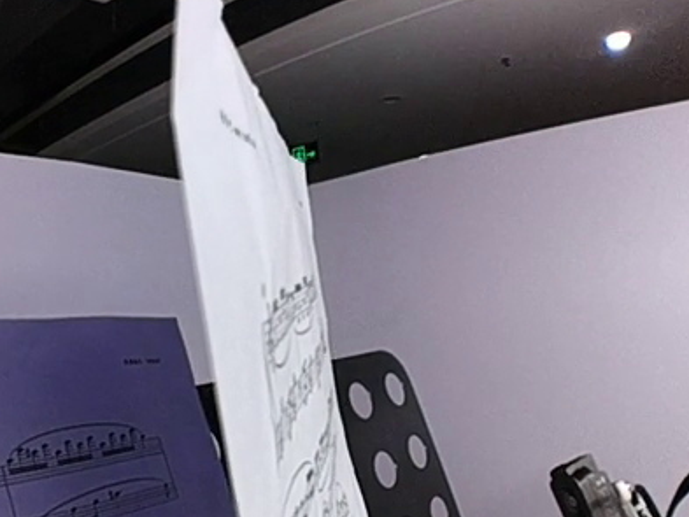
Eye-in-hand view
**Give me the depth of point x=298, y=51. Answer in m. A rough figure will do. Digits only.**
2.90

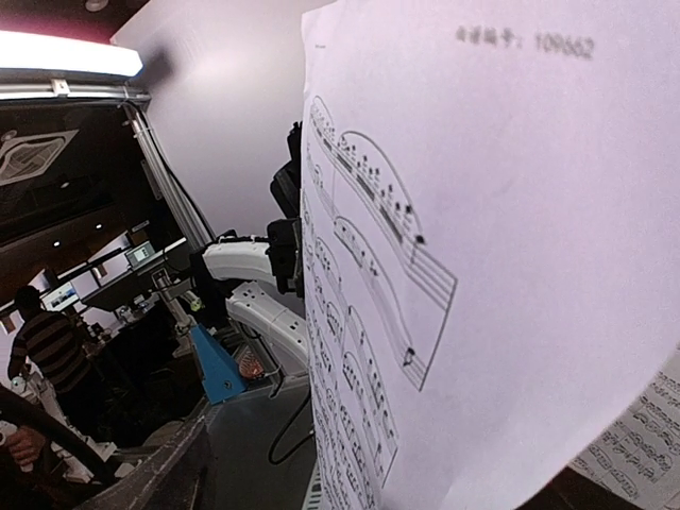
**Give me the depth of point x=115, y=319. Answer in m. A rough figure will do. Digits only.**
3.28

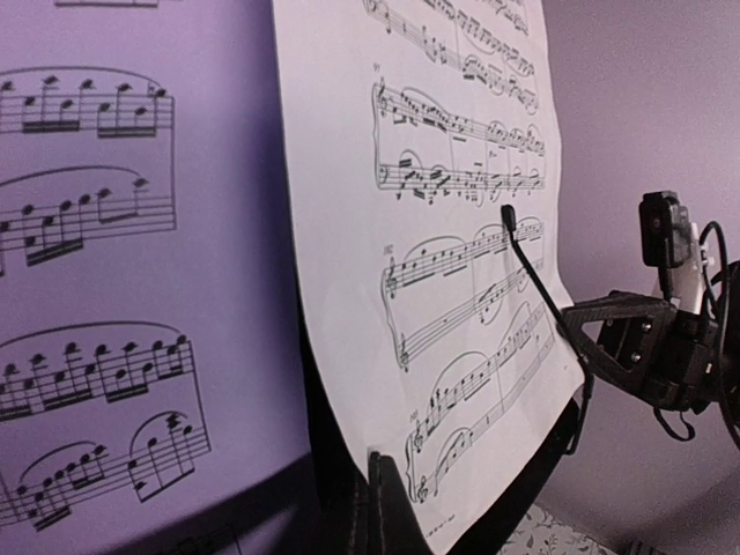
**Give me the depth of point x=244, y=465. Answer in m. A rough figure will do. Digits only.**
0.08

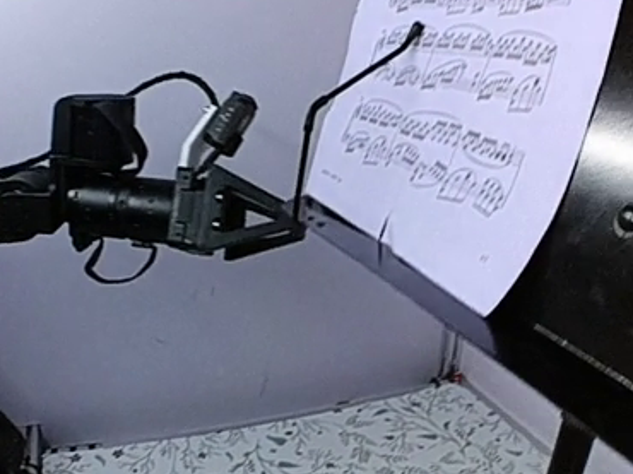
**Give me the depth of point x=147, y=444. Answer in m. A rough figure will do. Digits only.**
0.80

